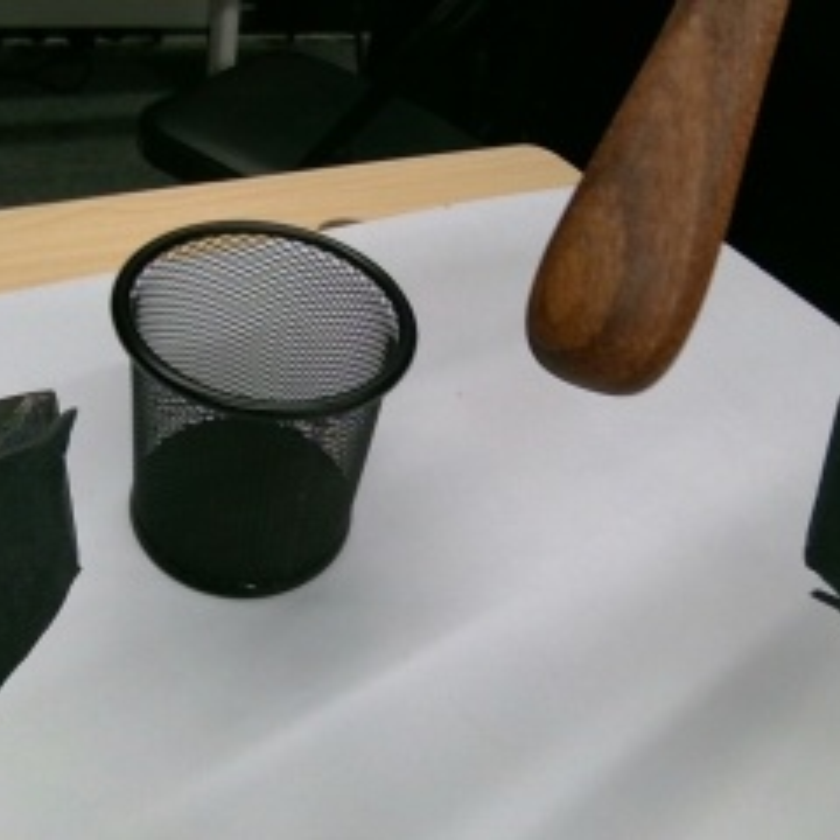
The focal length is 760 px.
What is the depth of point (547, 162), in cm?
62.4
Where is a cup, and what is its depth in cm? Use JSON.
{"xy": [264, 421], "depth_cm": 20.2}
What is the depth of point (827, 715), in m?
0.29
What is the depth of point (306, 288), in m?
0.27
